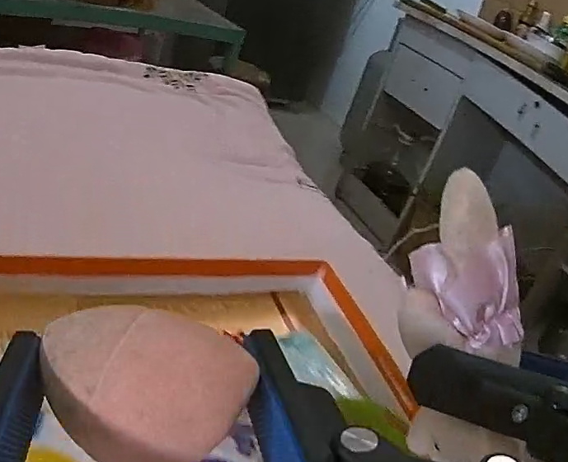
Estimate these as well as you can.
Is the spot at pixel (x=435, y=276) set back farther from the camera than the pink sponge at pixel (x=143, y=391)?
A. Yes
B. No
A. Yes
i need the depth for the orange-rimmed box at pixel (x=343, y=302)
A. 20 cm
B. 37 cm
C. 68 cm
D. 11 cm
B. 37 cm
Does the spot at pixel (x=65, y=165) appear closer to the camera than the spot at pixel (x=259, y=84) in this picture?
A. No
B. Yes
B. Yes
